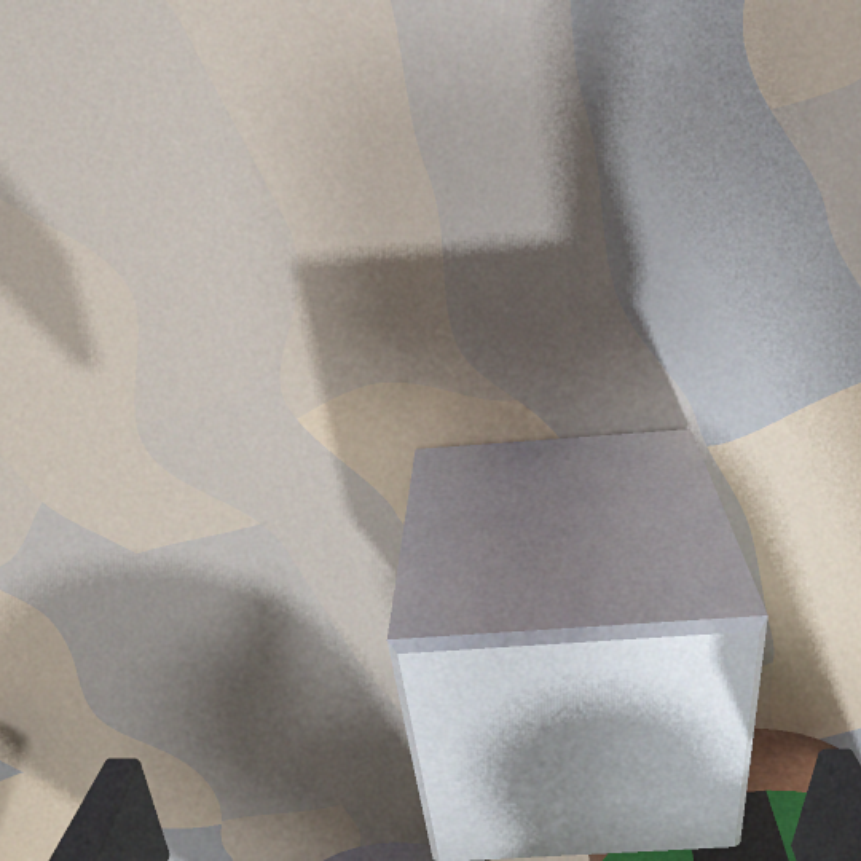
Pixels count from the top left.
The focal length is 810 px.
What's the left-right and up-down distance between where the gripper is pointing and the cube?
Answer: right: 0.4 inches; up: 0.6 inches
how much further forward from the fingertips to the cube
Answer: around 0.4 inches
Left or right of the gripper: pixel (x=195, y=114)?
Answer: left
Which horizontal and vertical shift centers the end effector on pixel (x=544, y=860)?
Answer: right: 0.6 inches; down: 4.1 inches
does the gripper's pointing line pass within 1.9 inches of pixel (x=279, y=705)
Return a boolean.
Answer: false
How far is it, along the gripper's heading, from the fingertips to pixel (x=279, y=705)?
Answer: around 2.3 inches
